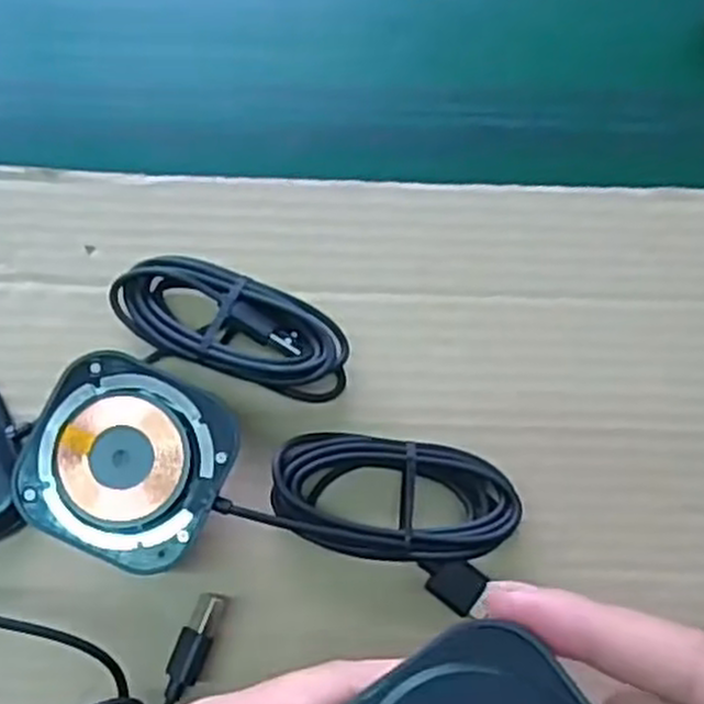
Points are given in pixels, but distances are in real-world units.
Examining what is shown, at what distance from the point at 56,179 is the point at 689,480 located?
0.817ft

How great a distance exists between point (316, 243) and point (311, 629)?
0.138 metres

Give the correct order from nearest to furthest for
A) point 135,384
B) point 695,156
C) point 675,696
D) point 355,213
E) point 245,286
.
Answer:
point 675,696, point 135,384, point 245,286, point 355,213, point 695,156

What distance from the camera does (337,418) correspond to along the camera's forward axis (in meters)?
0.302

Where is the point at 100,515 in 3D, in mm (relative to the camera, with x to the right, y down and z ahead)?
(-76, 50, 255)

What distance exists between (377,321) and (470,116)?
0.410 feet

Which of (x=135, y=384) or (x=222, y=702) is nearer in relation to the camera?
(x=222, y=702)

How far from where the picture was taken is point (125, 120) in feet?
1.232

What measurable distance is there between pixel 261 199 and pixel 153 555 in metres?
0.142

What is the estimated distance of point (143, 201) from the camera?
1.049 feet

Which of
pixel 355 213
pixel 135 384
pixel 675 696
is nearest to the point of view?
pixel 675 696

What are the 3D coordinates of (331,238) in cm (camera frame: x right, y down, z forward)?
(-0.8, -4.1, 32.4)

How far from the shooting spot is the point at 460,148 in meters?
0.385

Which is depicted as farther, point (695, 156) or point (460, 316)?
point (695, 156)

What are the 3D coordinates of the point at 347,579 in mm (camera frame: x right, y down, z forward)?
(-1, 75, 283)

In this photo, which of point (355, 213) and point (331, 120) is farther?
point (331, 120)

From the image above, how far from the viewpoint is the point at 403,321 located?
12.40 inches

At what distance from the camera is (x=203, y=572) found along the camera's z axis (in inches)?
11.02

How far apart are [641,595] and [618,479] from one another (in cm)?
3.9

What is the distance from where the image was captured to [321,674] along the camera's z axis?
7.69 inches

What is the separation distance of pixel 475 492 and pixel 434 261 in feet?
0.288

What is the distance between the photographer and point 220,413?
10.52 inches

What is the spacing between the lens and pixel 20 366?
0.985ft
